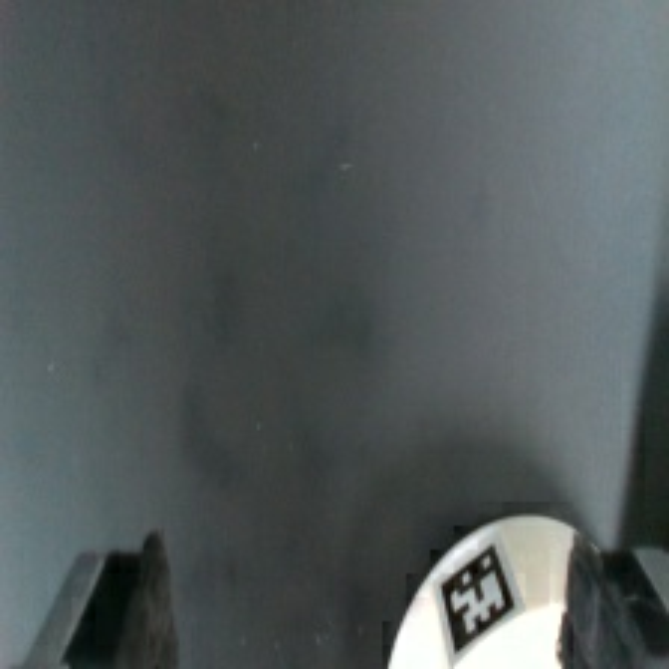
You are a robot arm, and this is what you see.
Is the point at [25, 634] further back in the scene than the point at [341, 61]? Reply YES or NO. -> YES.
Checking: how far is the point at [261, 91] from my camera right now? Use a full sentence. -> The estimated depth of the point at [261, 91] from the camera is 0.145m.
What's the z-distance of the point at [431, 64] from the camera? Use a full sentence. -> In this image, the depth of the point at [431, 64] is roughly 0.144m.
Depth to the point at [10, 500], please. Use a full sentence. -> The point at [10, 500] has a depth from the camera of 0.166m.
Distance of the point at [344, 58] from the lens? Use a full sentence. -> The point at [344, 58] sits 0.144m from the camera.
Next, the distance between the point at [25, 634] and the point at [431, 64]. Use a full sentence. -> The point at [25, 634] and the point at [431, 64] are 0.184m apart.
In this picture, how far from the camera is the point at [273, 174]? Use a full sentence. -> In camera coordinates, the point at [273, 174] has a depth of 0.149m.
